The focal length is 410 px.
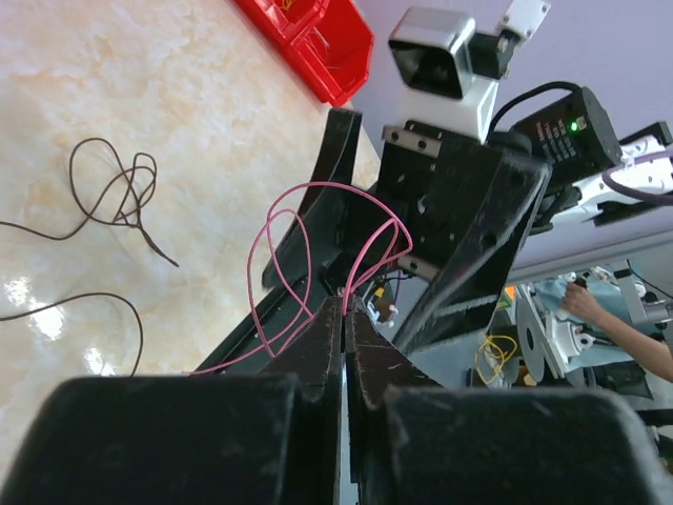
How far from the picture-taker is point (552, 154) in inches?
10.36

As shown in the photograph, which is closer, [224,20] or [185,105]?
[185,105]

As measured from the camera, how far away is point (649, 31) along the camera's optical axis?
59.0cm

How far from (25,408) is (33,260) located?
0.313ft

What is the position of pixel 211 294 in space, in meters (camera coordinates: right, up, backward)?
(-0.122, -0.038, -0.385)

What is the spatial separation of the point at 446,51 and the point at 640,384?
5.663 m

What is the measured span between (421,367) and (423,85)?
1.677 ft

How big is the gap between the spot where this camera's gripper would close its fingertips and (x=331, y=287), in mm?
373

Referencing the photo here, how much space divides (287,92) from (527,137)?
1.319ft

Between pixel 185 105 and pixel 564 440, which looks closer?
pixel 564 440

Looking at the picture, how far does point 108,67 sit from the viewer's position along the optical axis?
0.362 m

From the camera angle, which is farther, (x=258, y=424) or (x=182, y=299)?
(x=182, y=299)

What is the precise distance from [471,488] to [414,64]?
23.5 centimetres

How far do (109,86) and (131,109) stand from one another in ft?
0.080

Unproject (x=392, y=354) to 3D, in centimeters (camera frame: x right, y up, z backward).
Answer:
(1.1, -2.2, -9.1)

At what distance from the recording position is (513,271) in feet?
2.759

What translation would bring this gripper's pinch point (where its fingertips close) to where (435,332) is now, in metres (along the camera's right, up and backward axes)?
(0.050, -0.024, -0.075)

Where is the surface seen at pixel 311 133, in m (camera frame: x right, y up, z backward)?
(-0.044, 0.177, -0.605)

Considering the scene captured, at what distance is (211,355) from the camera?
368mm

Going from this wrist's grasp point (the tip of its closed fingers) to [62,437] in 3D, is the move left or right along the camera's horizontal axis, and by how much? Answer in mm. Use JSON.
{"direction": "left", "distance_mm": 22}

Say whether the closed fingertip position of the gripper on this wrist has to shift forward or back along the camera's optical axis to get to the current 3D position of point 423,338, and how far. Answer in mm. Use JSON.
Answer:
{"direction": "forward", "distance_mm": 63}

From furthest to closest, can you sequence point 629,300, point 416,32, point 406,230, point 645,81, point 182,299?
1. point 629,300
2. point 645,81
3. point 182,299
4. point 406,230
5. point 416,32

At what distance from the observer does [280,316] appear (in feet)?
1.466

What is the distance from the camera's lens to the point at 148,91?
0.391 meters

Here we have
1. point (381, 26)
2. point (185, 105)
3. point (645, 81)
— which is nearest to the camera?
point (185, 105)

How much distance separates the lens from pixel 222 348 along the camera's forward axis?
0.378 meters

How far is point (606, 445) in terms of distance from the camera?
3.0 centimetres
